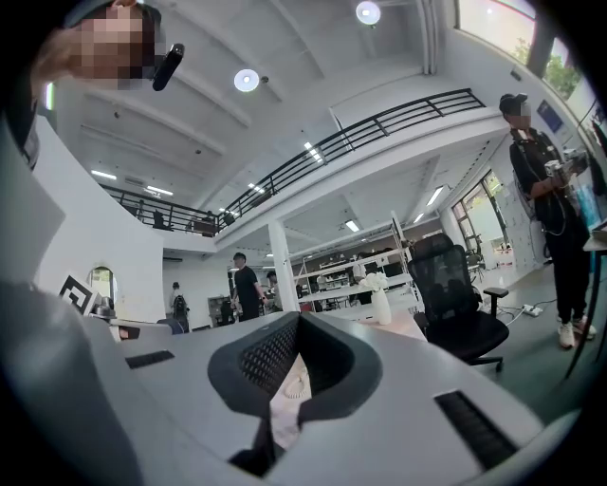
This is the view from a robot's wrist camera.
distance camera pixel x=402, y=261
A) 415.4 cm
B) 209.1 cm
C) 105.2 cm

B) 209.1 cm

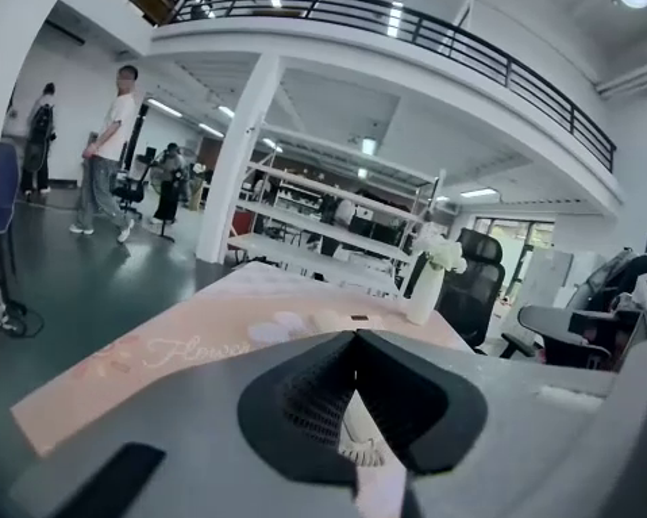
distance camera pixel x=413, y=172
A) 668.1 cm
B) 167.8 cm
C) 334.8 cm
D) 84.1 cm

B) 167.8 cm

